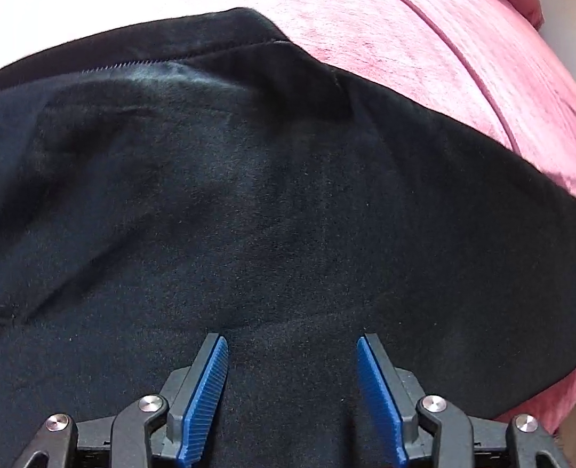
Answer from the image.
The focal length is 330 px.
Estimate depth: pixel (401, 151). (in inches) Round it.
about 8 in

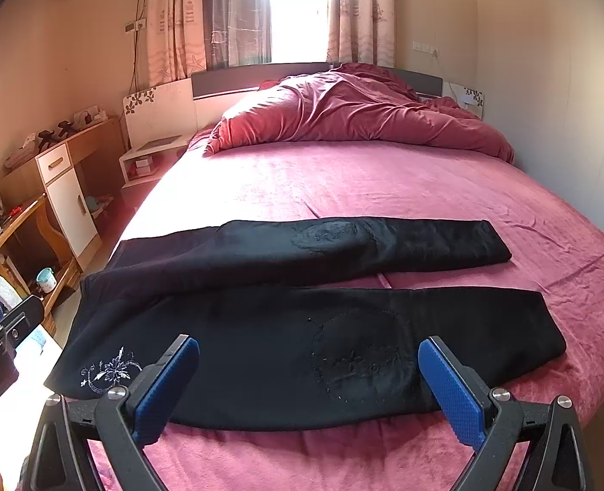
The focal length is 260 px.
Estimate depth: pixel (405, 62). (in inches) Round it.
about 65 in

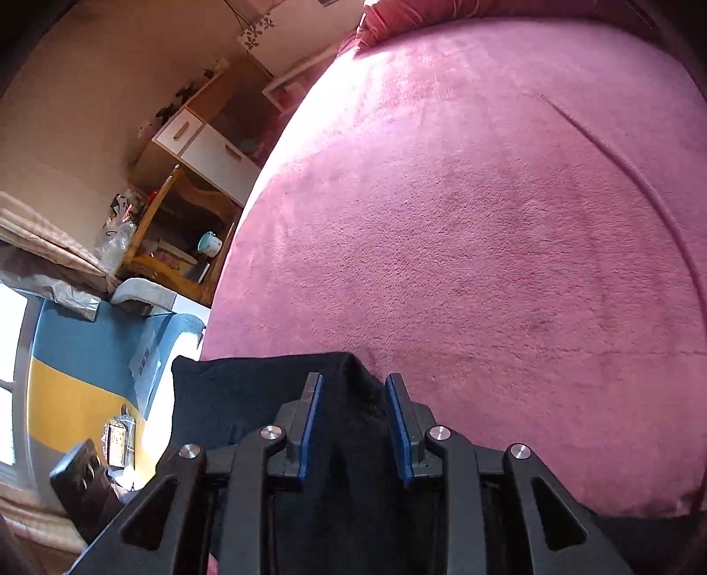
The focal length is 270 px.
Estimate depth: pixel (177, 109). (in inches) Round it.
about 44 in

